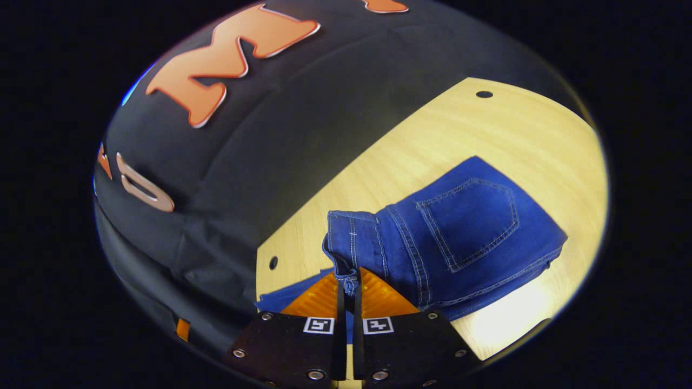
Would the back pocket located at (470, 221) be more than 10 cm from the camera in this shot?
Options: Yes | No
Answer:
Yes
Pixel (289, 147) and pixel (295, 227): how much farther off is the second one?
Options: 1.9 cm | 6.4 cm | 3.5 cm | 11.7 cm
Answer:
11.7 cm
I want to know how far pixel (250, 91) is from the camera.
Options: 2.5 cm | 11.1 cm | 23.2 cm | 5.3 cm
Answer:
23.2 cm
